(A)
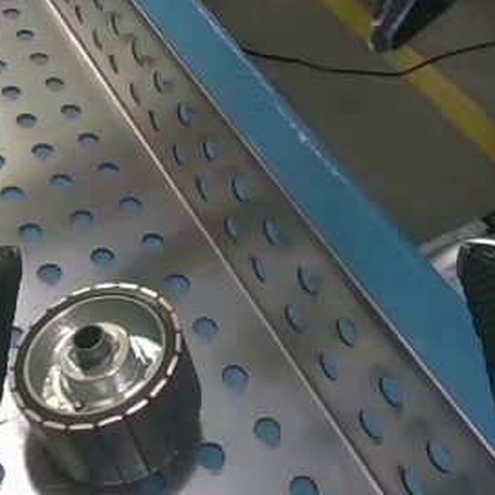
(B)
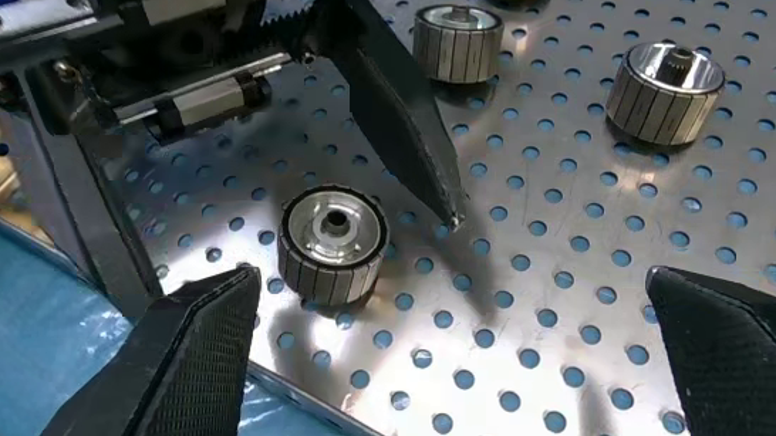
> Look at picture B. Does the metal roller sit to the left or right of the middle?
Right
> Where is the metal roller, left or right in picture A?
Left
